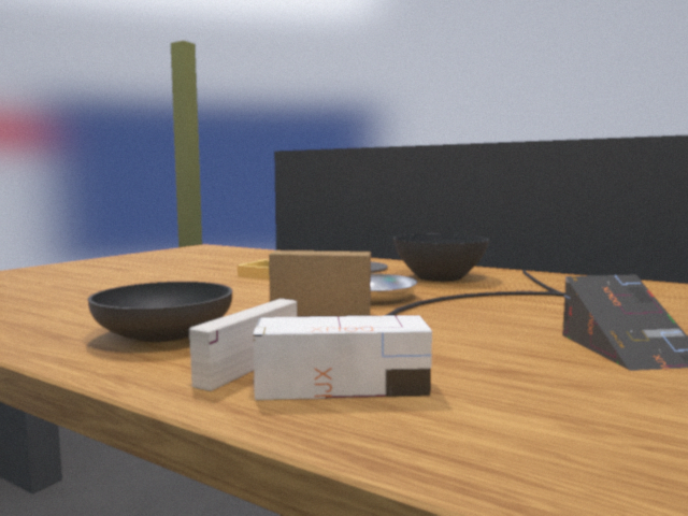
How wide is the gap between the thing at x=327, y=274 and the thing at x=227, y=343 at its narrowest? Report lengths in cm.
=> around 9.4 centimeters
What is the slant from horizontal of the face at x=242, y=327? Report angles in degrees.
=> around 89 deg
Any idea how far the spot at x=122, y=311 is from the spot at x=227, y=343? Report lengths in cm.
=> around 10.5 centimeters
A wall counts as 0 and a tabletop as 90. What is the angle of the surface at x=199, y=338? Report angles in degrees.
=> around 0 deg
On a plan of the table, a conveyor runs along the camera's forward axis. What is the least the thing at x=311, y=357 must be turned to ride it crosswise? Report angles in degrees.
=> around 3 deg
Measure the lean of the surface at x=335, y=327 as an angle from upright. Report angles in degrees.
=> around 89 deg
